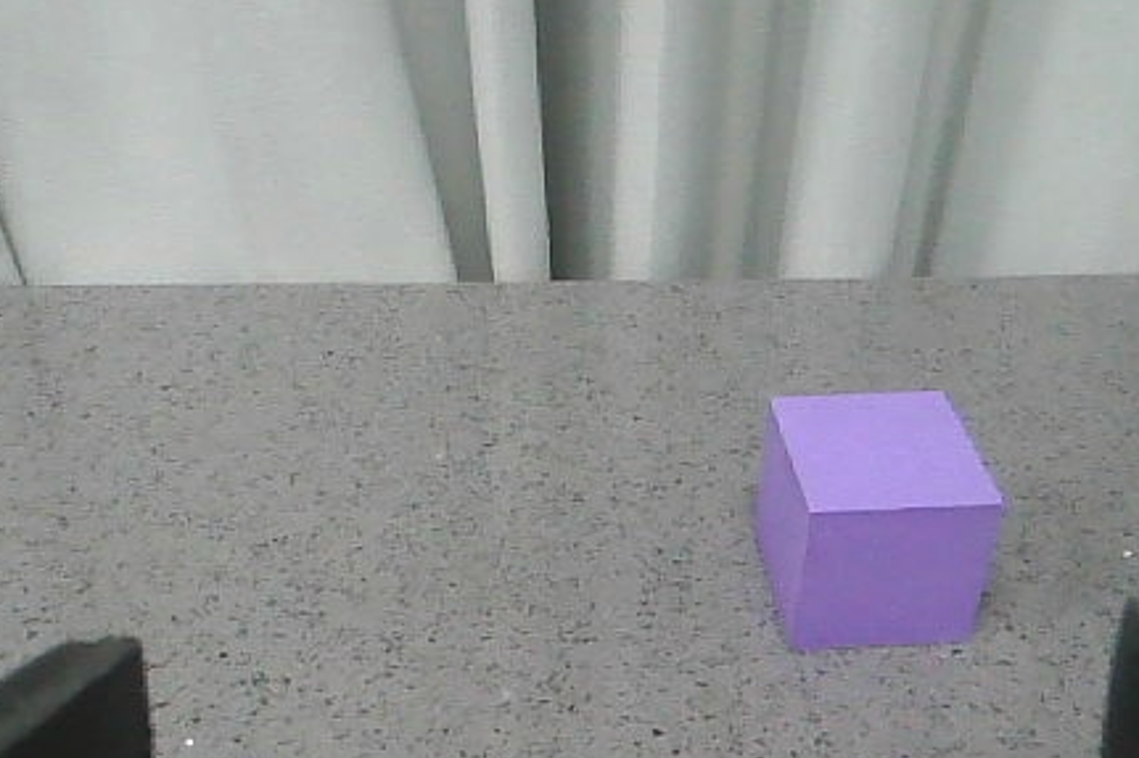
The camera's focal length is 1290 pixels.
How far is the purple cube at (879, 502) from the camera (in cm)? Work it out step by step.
Physical size ≈ 8.1 cm
Opposite edges: (875, 396), (885, 644)
Size in the image = √((885 - 875)² + (644 - 396)²) = 248 px
Distance from the camera = focal length · physical size / size in the image = 1290 · 8.1 / 248 = 42.1 cm
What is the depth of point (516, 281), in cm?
61.9
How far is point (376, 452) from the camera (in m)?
0.503
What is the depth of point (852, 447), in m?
0.412
